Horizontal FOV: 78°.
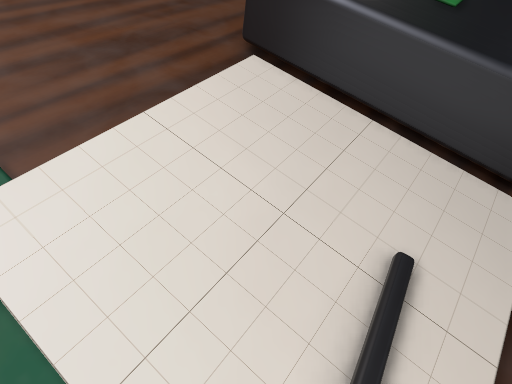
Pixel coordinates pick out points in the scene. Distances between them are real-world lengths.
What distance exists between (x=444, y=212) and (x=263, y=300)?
18.2cm

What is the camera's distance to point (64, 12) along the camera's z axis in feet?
1.421

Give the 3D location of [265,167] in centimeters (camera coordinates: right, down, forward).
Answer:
(0.8, -2.2, 27.9)

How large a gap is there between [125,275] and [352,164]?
0.214 metres

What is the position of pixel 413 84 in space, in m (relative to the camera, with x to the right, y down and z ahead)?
(0.163, -0.112, 0.327)

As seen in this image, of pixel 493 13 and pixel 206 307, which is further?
pixel 493 13

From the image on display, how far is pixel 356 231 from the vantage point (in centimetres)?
25.0

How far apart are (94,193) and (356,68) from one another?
0.978ft

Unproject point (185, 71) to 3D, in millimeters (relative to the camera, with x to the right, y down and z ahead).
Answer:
(-86, -147, 384)

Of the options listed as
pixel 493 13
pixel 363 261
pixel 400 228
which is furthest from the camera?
pixel 493 13

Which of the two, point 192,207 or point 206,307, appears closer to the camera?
point 206,307

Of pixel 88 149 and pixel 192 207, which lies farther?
pixel 88 149

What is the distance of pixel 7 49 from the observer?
36.0cm

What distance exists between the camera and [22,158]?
0.872 feet

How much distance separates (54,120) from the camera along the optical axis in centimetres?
29.9

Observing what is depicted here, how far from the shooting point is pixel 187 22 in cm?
46.7

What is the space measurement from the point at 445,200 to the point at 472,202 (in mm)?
27

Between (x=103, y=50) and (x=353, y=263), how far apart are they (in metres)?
0.378

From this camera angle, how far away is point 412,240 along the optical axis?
252 millimetres

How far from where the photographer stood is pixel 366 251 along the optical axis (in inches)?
9.43

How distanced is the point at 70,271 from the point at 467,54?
36.7cm

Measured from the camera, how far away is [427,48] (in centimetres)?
30.1

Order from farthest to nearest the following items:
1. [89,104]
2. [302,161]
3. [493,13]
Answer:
[493,13], [89,104], [302,161]
